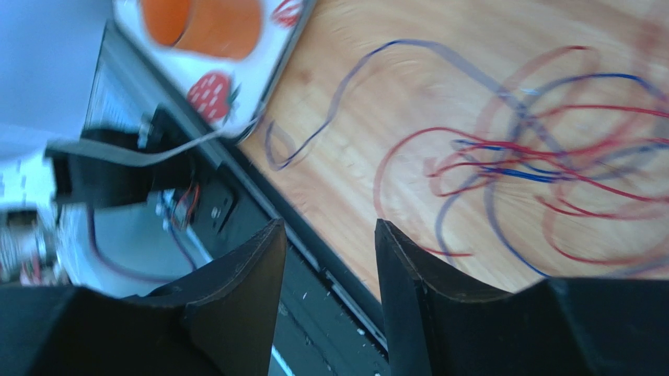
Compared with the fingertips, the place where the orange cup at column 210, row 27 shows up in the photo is higher.
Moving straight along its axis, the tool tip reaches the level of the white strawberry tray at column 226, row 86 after 260 mm.
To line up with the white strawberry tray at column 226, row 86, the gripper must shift left.
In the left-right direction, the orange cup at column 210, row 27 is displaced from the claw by 110 mm left.
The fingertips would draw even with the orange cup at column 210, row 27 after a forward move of 225 mm.
